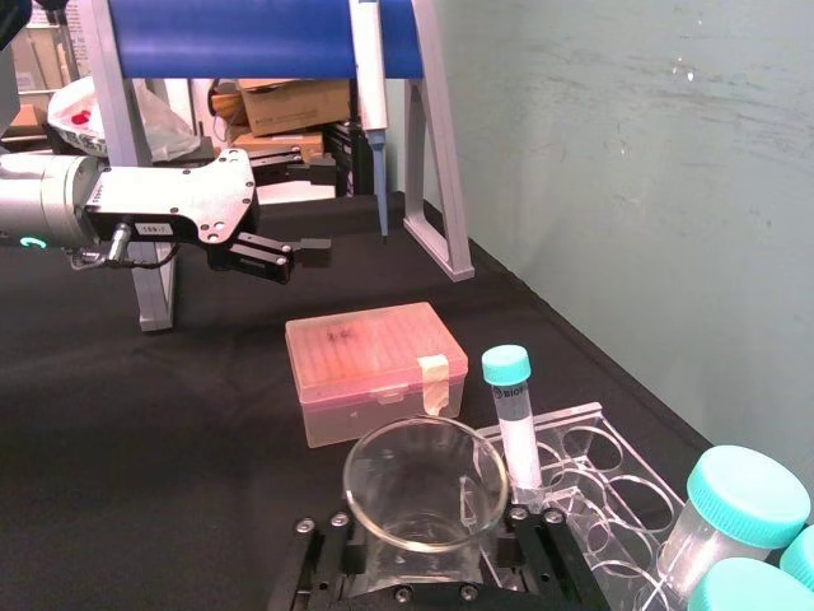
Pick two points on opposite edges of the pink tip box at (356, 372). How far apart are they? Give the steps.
Real span ≈ 11.6 cm
Edge pixels: (297, 385), (462, 350)
Apparent span = √((462 − 297)² + (385 − 350)²) = 169 px
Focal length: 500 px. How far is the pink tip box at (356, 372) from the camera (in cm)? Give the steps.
Distance from the camera = focal length × real span / apparent span = 500 × 11.6 / 169 = 34.3 cm
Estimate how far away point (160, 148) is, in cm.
116.3
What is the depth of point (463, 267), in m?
0.55
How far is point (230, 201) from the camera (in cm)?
30.5
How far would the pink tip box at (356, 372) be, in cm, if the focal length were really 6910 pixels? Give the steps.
Distance from the camera = focal length × real span / apparent span = 6910 × 11.6 / 169 = 474.3 cm
